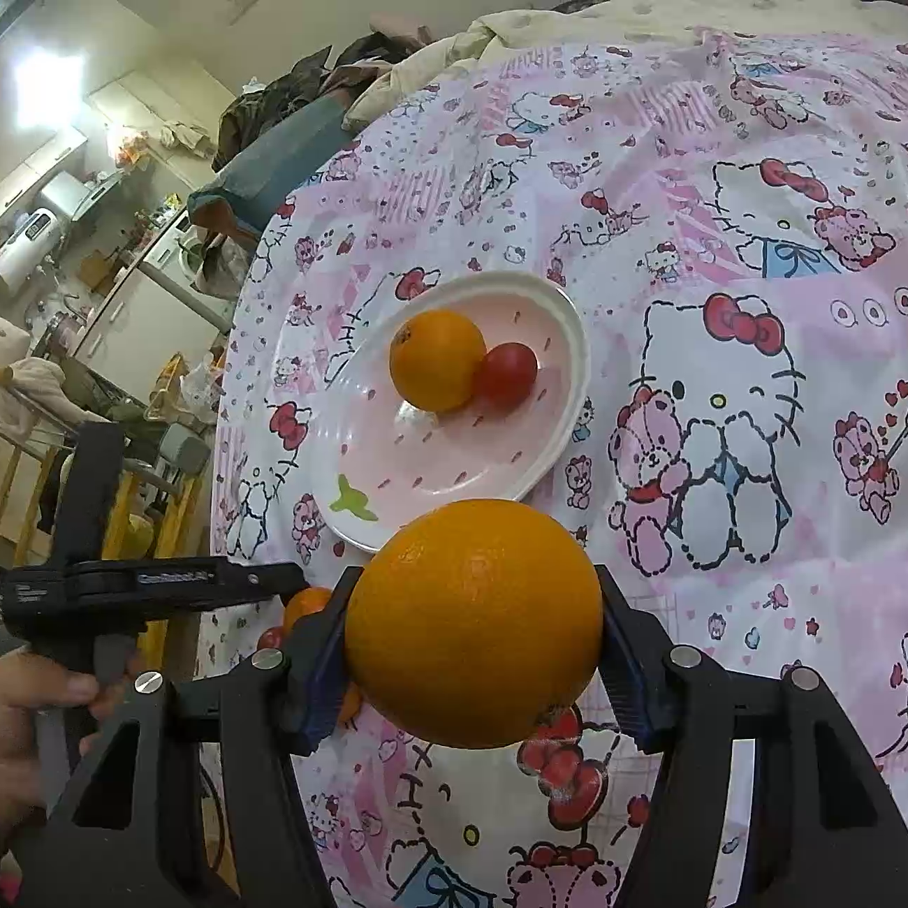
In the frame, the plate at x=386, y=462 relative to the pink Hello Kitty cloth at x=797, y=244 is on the left.
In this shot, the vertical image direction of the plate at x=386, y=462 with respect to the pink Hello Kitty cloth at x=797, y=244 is down.
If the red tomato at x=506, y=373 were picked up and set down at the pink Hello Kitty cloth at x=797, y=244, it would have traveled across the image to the right.
